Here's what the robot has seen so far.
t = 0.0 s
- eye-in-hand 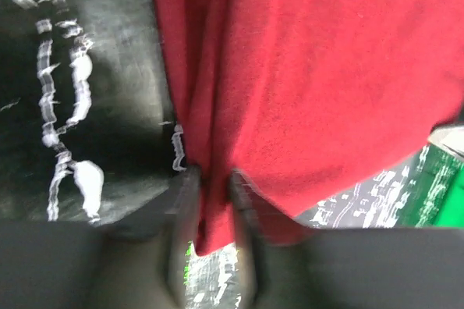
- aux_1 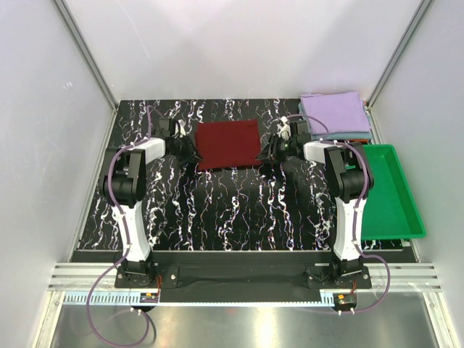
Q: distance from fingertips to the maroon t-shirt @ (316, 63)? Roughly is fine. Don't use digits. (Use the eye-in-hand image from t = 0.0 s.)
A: eight centimetres
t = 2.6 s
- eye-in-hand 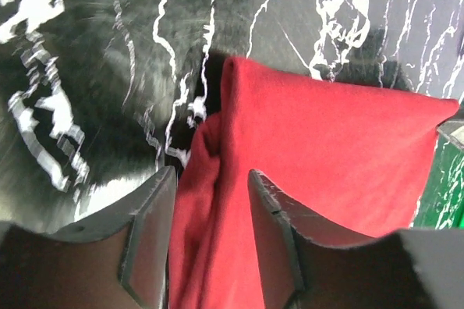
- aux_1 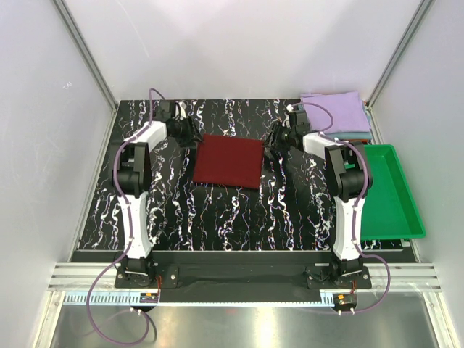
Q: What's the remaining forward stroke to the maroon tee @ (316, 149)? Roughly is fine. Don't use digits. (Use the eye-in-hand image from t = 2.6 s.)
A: three centimetres
